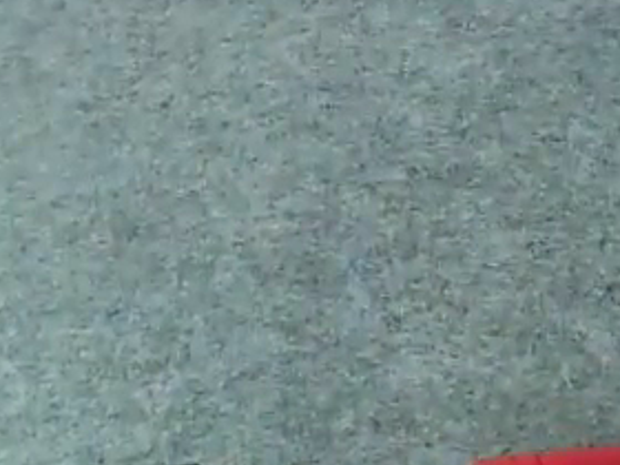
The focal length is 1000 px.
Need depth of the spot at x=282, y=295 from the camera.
About 354 mm

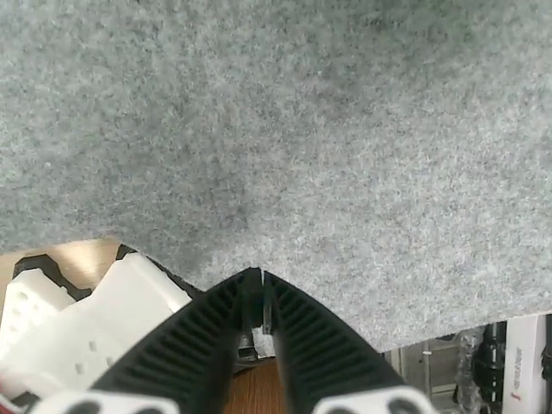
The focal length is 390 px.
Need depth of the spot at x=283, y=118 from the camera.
About 187 mm

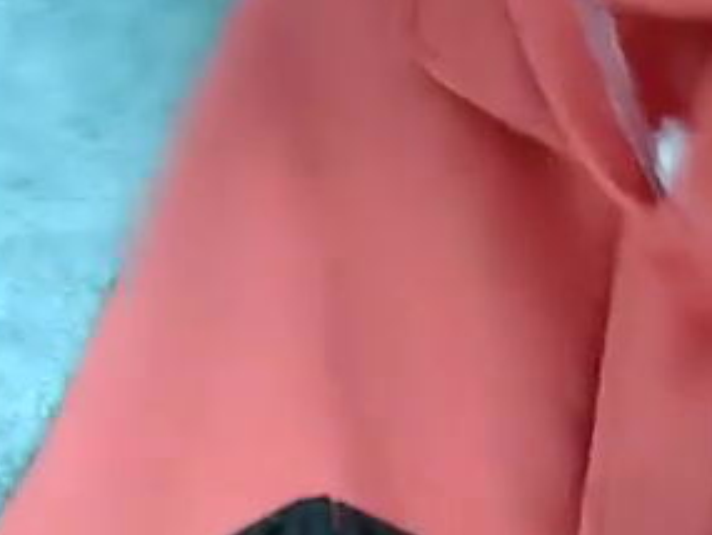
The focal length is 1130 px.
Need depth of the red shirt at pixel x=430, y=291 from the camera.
About 202 mm

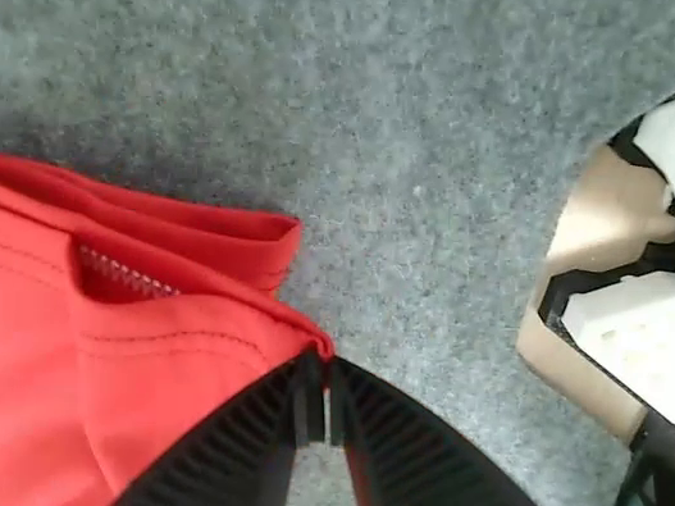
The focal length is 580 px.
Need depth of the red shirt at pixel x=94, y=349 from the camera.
About 152 mm

